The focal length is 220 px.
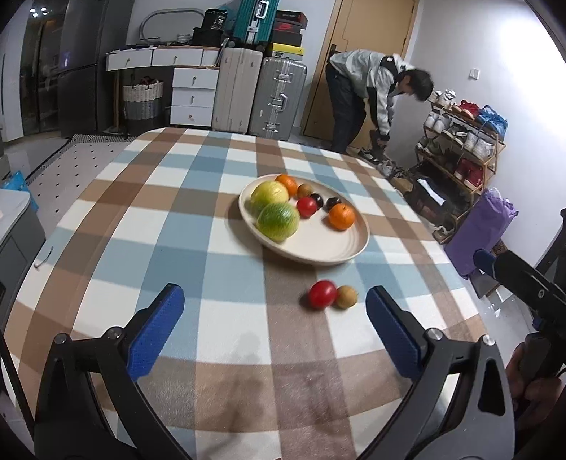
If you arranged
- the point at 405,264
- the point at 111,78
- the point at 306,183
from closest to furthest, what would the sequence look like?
the point at 405,264
the point at 306,183
the point at 111,78

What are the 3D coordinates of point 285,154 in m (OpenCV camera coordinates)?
(0.008, -0.239, 0.674)

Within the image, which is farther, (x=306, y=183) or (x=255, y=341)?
(x=306, y=183)

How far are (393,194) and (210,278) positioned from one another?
2.115 ft

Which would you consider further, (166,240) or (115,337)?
(166,240)

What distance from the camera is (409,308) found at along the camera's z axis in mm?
324

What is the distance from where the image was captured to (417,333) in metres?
0.070

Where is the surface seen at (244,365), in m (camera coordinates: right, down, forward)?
(-0.041, 0.148, 0.208)

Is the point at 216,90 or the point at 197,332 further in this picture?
the point at 216,90

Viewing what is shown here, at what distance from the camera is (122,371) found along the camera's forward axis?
0.148ft

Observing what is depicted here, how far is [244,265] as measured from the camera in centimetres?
31.4

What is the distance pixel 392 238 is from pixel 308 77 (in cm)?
282.4

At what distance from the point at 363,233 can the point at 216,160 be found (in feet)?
1.295

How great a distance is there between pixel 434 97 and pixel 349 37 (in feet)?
4.588

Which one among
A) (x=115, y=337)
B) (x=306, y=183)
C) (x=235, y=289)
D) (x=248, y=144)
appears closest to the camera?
(x=115, y=337)

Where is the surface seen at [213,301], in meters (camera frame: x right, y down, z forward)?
(-0.086, 0.090, 0.257)

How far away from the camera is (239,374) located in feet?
0.651

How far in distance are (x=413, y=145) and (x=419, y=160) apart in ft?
1.770

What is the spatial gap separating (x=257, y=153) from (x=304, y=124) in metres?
2.580

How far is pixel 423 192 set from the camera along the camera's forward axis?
1.074 metres

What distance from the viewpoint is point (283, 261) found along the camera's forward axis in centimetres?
34.1

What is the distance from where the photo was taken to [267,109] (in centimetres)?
187.3

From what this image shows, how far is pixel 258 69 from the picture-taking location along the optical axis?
1.601m
